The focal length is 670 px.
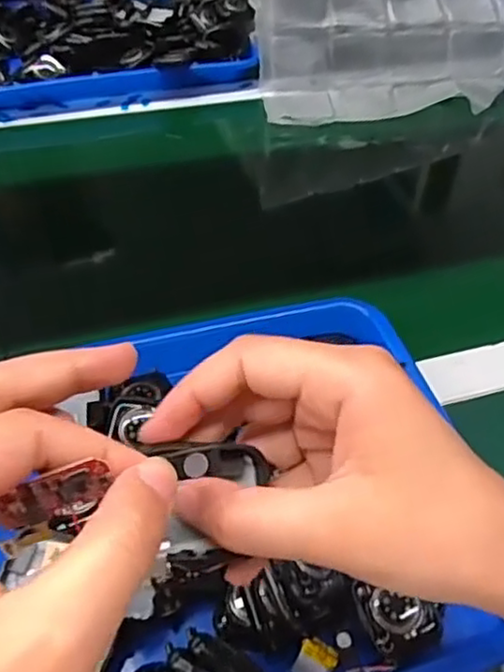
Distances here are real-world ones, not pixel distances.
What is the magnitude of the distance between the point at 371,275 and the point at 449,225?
27.5 centimetres

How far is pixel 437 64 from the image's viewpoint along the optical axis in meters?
0.72

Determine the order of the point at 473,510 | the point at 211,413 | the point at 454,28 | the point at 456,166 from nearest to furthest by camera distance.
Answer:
the point at 473,510, the point at 211,413, the point at 454,28, the point at 456,166

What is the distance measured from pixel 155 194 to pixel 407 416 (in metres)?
0.94

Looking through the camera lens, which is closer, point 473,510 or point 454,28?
point 473,510

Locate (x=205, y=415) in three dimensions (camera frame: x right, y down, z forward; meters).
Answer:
(-0.015, 0.026, 0.218)

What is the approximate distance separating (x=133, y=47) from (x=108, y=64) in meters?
0.03

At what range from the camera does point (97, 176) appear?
1052 mm

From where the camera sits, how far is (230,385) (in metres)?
0.21

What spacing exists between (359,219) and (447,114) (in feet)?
4.08

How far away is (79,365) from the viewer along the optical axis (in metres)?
0.20

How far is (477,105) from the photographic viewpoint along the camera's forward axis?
2.334 feet

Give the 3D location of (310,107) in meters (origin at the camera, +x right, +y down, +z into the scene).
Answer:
(0.064, -0.247, 0.718)

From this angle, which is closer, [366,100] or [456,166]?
[366,100]

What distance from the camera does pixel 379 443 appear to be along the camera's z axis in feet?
0.64

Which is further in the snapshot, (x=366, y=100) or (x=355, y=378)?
(x=366, y=100)

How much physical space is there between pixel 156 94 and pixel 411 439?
1.990 ft

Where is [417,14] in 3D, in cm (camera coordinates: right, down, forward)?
(17.8, -34.5, 70.5)

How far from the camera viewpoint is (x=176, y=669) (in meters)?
0.29

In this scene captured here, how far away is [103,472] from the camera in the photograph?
0.17m

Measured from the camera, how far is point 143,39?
76.1 centimetres

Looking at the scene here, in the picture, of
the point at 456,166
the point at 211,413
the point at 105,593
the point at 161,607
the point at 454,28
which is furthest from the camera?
the point at 456,166
